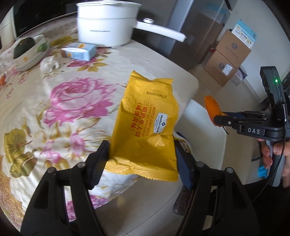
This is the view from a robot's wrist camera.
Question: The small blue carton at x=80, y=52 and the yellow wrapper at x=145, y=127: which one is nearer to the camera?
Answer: the yellow wrapper

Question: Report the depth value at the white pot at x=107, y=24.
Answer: about 24.0 cm

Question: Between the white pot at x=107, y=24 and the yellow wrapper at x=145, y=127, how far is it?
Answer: about 32.7 cm

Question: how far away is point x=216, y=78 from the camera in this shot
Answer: about 99.5 cm

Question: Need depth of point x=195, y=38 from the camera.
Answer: about 48.4 cm

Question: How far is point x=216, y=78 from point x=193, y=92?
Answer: about 104.8 cm

